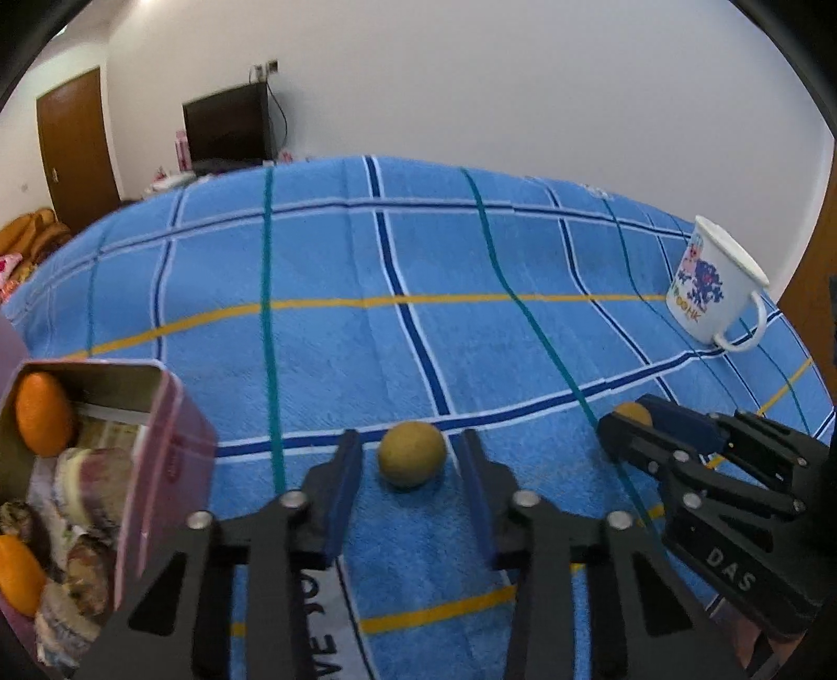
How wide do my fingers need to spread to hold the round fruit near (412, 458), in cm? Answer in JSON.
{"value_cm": 2.6}
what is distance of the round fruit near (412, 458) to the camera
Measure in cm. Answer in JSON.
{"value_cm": 10.8}
